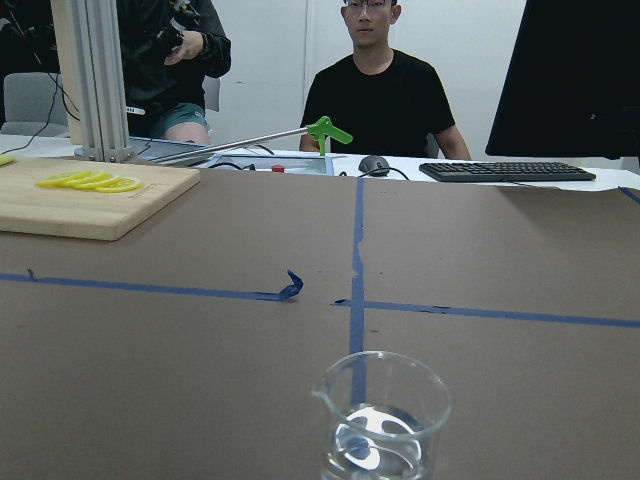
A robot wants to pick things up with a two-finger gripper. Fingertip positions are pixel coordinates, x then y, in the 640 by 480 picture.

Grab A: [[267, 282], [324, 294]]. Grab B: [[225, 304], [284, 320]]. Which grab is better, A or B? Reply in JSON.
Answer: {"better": "A", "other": "misses"}

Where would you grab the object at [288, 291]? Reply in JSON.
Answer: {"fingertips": [[264, 306], [316, 277]]}

